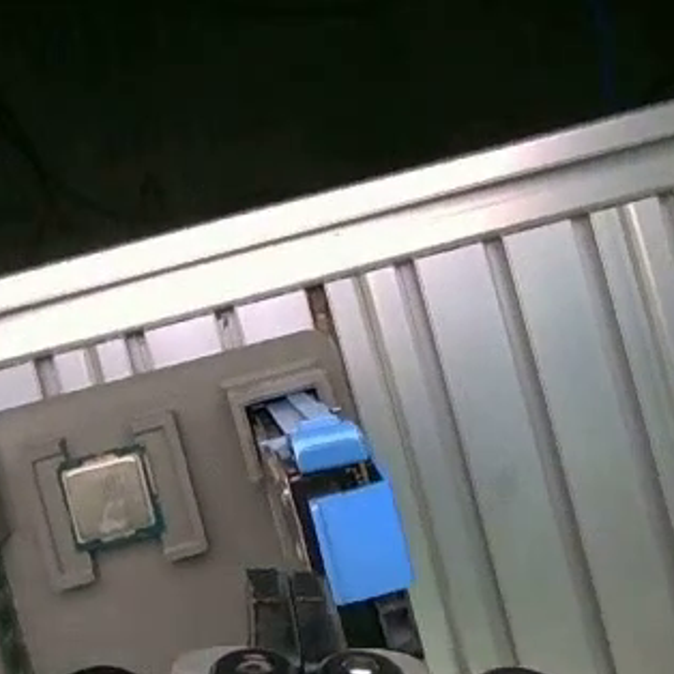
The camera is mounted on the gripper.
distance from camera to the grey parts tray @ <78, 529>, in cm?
34.1
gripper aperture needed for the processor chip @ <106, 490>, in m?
0.033
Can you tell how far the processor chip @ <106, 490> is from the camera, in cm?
34.1
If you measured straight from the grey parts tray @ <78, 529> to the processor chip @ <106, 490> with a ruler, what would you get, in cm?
2.0
